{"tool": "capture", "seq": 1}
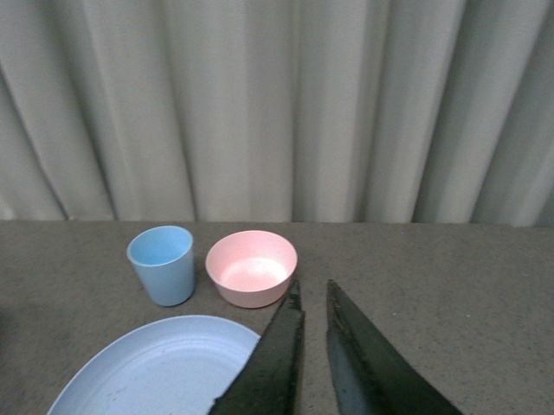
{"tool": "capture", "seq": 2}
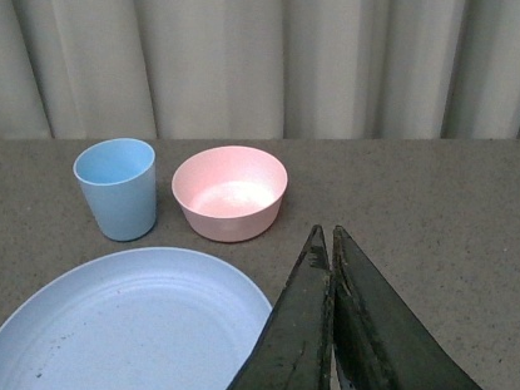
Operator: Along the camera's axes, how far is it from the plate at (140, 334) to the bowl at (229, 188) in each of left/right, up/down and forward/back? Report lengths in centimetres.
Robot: right 5.9, up 9.9, forward 17.1
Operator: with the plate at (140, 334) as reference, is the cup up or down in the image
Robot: up
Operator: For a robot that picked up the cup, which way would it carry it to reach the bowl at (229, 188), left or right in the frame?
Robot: right
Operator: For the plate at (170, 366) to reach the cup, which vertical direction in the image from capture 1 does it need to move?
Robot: up
